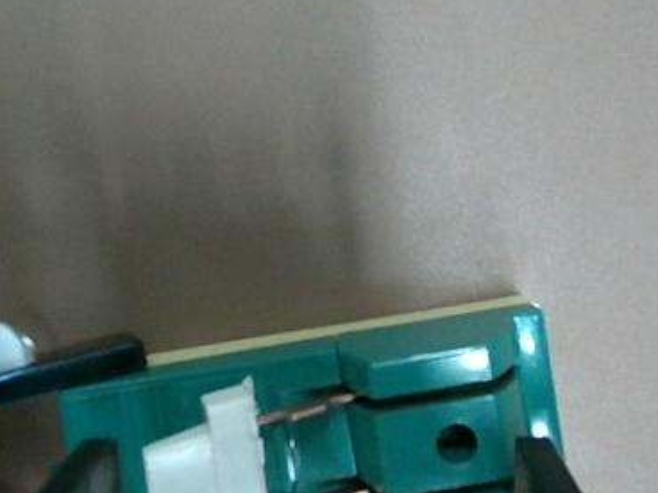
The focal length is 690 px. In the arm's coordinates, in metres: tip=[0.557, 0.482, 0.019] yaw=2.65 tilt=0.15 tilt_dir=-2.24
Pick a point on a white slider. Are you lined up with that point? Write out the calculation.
White slider: pixel (213, 477)
Where the gripper would land: (314, 465)
Error right in the picture: about -0.021 m
Error up in the picture: about 0.003 m
Picture right, in the arm's axes = (cos(yaw), sin(yaw)) = (cos(2.65), sin(2.65)) = (-0.882, 0.472)
Picture up, in the arm's axes = (-sin(yaw), cos(yaw)) = (-0.472, -0.882)
Move = error right * picture right + error up * picture up = -0.021 * (-0.882, 0.472) + 0.003 * (-0.472, -0.882) = (0.017, -0.013) m
Target = tip + move = (0.557, 0.482) + (0.017, -0.013) = (0.574, 0.469) m
Length of the move = sqrt(0.017^2 + (-0.013)^2) = 0.021 m
Lined up (within 0.02 m)? 0.021 >= 0.02, so no
